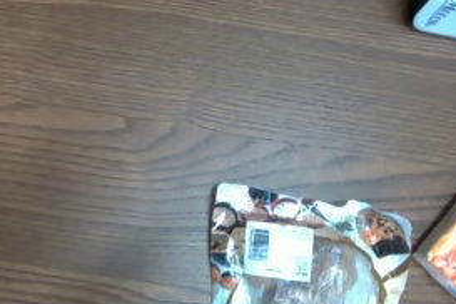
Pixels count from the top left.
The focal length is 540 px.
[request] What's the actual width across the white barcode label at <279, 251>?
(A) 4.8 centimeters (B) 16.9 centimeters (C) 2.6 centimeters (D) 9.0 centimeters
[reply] (A) 4.8 centimeters
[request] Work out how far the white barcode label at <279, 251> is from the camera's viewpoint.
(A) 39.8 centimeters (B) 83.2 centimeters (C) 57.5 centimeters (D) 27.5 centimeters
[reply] (A) 39.8 centimeters
